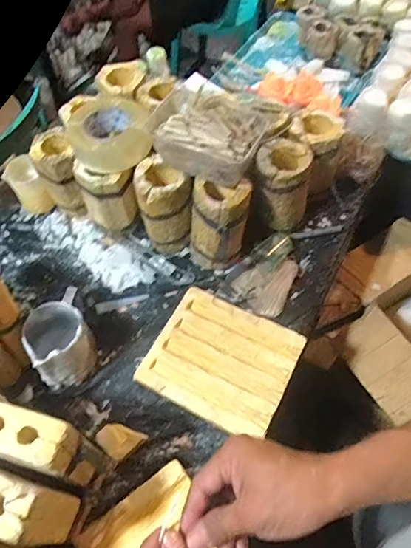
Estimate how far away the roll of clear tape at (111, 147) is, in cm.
71.8
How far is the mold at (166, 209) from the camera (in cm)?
74.6
